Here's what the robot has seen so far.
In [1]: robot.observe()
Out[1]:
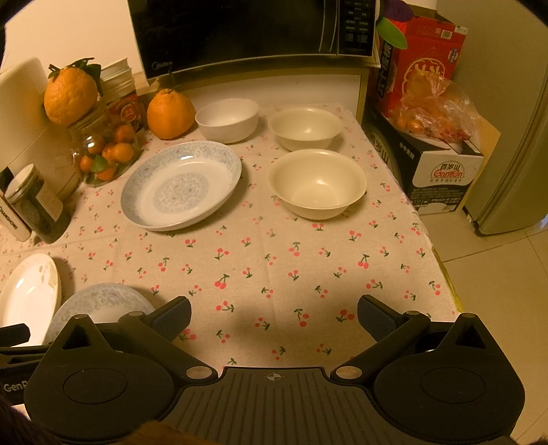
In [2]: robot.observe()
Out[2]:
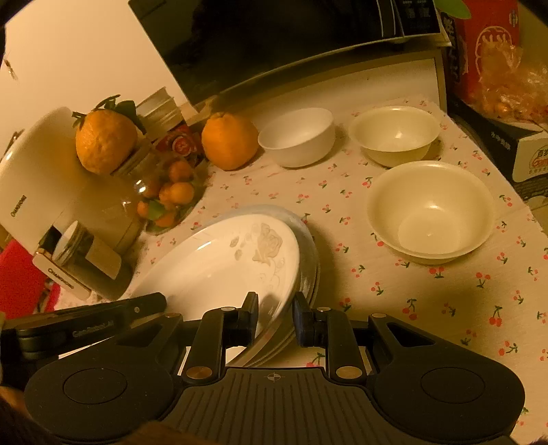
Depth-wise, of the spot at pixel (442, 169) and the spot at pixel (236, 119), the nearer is the spot at pixel (442, 169).
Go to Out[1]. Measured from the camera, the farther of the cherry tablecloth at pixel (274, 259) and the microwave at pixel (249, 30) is the microwave.
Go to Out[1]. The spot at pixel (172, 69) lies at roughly 362 mm from the camera.
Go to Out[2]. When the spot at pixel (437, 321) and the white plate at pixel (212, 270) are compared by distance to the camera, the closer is the spot at pixel (437, 321).
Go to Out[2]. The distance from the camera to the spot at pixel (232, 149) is 365 mm.
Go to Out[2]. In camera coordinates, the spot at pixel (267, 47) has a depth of 296 mm.
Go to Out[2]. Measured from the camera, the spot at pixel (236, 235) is 197 mm away.
